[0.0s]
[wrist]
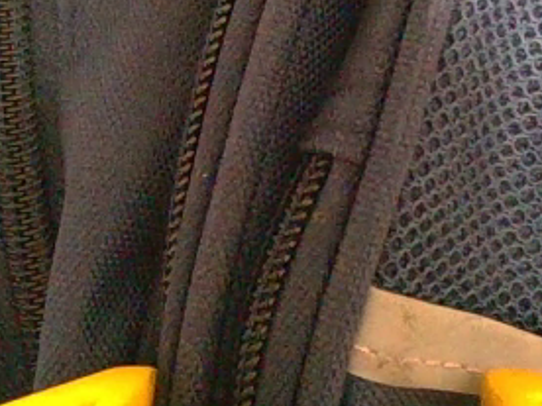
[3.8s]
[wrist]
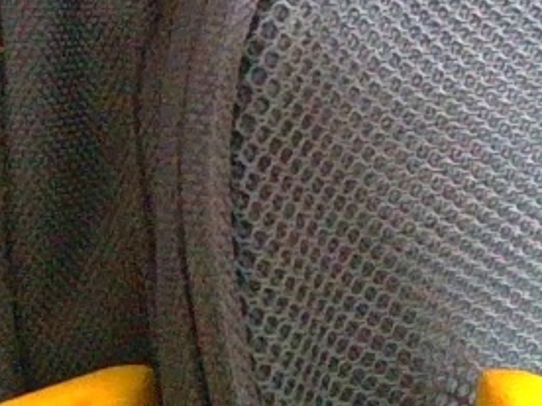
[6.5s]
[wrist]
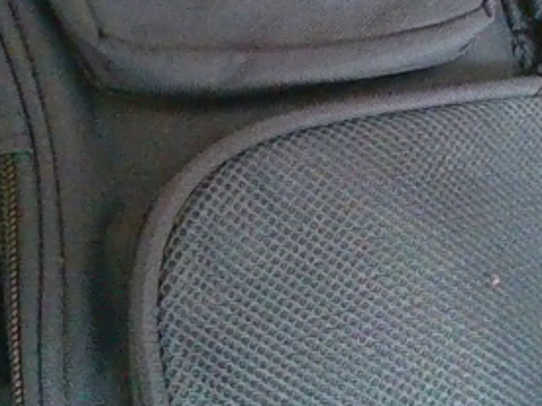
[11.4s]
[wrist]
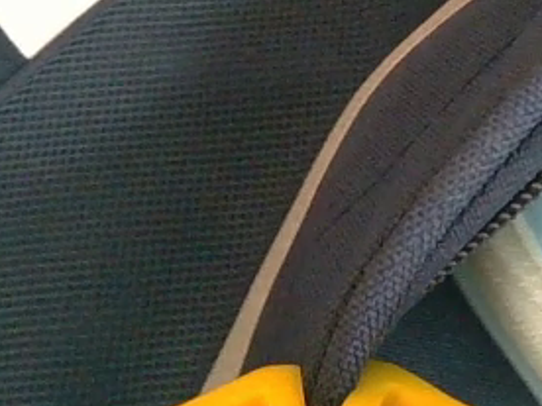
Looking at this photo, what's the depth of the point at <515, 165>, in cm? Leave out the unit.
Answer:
8.4
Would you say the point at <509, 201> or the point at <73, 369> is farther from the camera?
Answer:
point at <73, 369>
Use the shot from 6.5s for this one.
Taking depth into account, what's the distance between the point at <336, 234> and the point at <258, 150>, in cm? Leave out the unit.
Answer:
2.6
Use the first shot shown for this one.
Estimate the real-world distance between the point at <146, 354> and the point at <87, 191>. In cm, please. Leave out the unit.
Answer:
2.2
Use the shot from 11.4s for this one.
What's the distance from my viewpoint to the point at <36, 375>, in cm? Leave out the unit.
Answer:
17.6
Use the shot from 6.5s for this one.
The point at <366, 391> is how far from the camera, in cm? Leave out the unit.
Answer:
16.9
